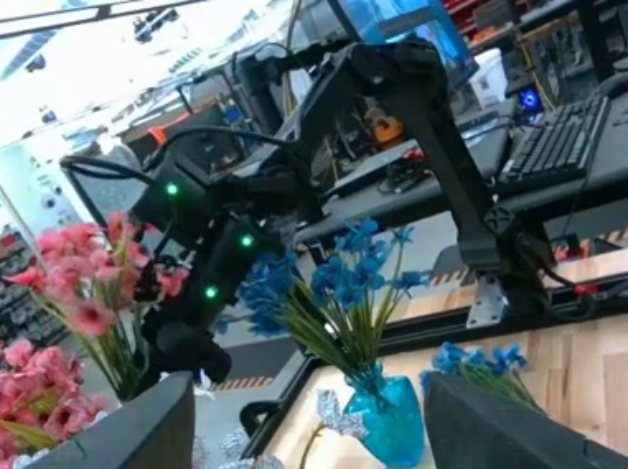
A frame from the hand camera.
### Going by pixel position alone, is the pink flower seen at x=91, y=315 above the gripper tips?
Yes

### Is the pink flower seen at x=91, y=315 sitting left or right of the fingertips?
Left

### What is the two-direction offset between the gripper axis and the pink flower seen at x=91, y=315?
15.0 centimetres left, 10.3 centimetres down

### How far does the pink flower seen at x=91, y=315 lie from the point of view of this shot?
~43.1 centimetres

